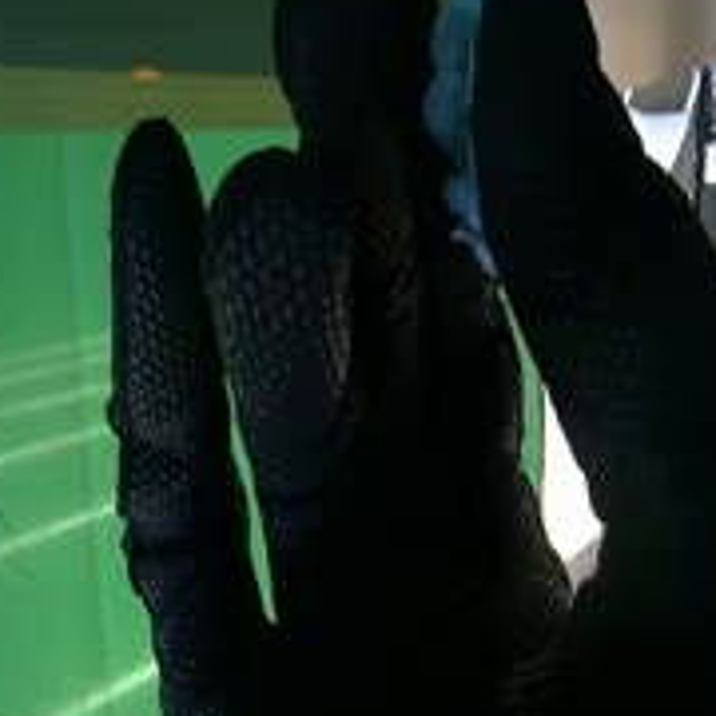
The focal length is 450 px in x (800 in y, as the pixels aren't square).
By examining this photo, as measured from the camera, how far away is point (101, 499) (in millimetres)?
646

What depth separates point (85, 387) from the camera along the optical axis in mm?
632

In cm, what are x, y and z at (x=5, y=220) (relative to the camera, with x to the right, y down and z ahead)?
(-43.2, -9.5, 58.6)

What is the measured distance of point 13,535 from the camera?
0.603 m

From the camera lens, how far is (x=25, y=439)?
0.605m

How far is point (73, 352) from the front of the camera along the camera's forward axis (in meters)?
0.623

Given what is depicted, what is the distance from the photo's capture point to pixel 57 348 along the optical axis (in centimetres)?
61.5

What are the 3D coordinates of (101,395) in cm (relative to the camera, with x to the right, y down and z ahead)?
(-35.1, 3.0, 64.0)

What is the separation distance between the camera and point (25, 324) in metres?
0.599

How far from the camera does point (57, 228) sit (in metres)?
0.606

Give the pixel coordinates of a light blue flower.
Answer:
[463,93]
